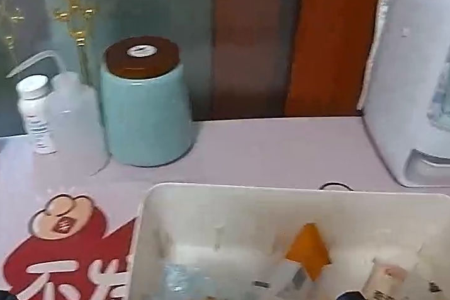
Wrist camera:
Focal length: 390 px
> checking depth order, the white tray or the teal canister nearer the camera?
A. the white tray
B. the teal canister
A.
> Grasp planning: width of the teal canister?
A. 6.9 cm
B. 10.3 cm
B.
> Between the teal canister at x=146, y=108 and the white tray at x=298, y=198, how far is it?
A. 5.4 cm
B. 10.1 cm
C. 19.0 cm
C.
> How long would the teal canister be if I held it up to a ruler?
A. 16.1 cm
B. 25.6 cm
A.
